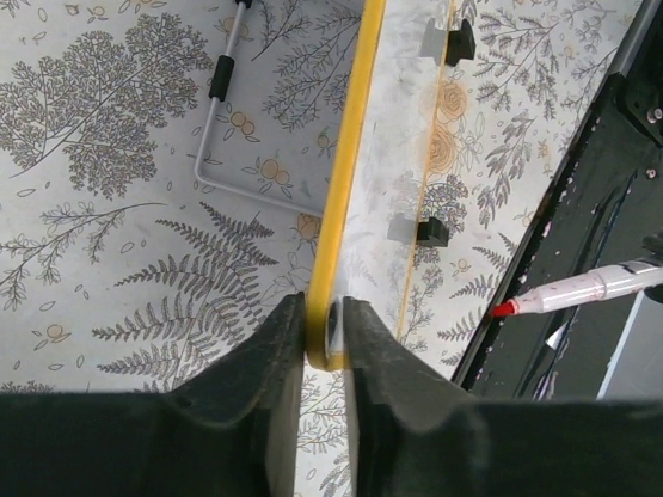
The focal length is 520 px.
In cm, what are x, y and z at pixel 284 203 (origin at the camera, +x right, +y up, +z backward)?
(-3.0, 2.9, -33.1)

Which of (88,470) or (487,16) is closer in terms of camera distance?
(88,470)

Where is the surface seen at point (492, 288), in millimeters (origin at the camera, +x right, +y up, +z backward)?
(125, -31, -399)

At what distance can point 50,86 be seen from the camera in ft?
0.93

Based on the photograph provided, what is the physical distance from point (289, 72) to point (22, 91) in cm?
15.7

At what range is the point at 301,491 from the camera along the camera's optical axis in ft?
1.08

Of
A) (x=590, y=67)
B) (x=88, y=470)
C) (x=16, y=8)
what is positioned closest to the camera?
(x=88, y=470)

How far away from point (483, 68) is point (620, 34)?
17.3cm

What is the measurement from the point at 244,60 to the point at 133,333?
182 mm

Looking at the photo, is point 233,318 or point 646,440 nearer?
point 646,440

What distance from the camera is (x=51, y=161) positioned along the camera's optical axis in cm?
28.2

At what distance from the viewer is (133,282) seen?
29.6cm

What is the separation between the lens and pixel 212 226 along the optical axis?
1.035 ft

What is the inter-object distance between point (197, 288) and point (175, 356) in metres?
0.04

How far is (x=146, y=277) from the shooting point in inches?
11.77

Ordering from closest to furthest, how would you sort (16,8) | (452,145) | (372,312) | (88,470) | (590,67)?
(88,470)
(372,312)
(16,8)
(452,145)
(590,67)

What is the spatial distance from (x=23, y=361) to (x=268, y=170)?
0.18 metres

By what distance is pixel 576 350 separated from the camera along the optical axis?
426 mm

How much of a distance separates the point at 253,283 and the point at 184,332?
5.1 cm

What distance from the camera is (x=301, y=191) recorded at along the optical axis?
0.34 m

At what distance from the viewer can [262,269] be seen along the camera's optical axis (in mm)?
326

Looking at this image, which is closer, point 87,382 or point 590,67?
point 87,382

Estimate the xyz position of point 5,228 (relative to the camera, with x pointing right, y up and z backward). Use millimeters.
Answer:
(-174, 11, -272)
